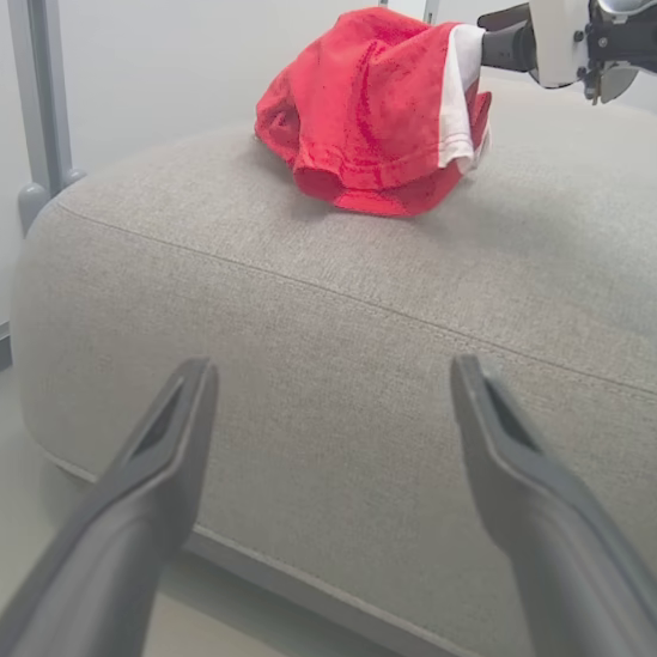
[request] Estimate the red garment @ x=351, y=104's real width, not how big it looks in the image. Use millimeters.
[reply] roughly 133 mm
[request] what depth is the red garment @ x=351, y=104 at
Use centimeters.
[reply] roughly 40.6 cm
